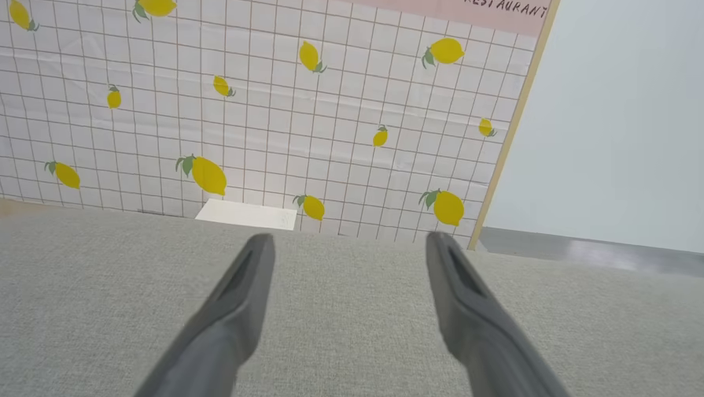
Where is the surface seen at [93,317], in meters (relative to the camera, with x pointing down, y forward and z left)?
(0.084, 0.256, 0.183)

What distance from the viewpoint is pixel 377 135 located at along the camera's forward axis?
0.872 meters

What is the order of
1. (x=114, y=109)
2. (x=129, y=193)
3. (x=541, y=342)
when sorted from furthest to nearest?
1. (x=129, y=193)
2. (x=114, y=109)
3. (x=541, y=342)

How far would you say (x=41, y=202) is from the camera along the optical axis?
886 mm

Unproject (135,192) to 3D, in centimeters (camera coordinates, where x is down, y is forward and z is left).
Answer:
(-1.6, 89.8, 52.2)

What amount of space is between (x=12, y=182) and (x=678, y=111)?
5.668 ft

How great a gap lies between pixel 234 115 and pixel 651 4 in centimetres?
102.9

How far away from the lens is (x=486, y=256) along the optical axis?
0.456m

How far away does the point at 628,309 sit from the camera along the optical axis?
383mm

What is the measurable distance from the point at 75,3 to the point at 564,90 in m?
1.135

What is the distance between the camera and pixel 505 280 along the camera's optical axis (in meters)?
0.398

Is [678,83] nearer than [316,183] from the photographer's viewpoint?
No

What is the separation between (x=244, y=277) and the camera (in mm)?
86

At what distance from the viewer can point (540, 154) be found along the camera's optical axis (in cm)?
108.9

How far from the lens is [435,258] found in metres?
0.095

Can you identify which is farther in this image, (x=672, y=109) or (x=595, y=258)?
(x=595, y=258)

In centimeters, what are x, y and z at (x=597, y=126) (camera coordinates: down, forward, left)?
(-19.5, 106.5, -66.4)

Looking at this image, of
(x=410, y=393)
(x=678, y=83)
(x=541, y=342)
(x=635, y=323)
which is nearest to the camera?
(x=410, y=393)

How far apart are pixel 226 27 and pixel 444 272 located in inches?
31.99

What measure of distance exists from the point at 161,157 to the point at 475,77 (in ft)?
2.359

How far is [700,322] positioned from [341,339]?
0.376m

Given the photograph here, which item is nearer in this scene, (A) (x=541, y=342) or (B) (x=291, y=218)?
(A) (x=541, y=342)

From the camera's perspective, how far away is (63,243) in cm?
33.8
